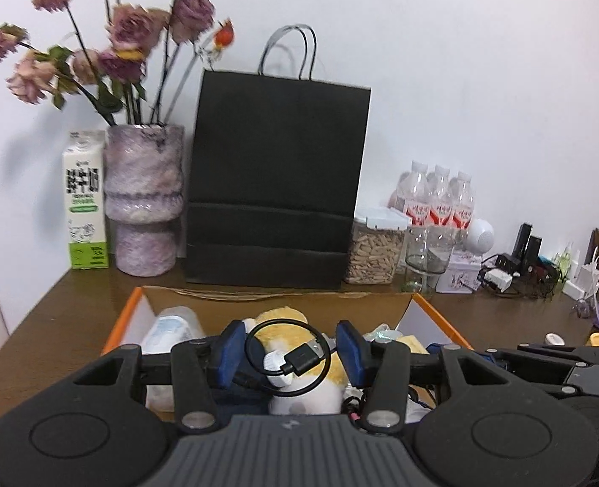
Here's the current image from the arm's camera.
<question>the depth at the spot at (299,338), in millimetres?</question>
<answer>264</answer>
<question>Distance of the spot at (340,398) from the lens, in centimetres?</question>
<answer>24.1</answer>
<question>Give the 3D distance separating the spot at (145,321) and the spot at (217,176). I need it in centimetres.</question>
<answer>23.7</answer>
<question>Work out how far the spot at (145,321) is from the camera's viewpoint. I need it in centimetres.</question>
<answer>28.5</answer>
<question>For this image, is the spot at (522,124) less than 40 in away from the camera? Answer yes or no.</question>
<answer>yes</answer>
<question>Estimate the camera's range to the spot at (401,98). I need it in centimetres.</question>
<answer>54.4</answer>
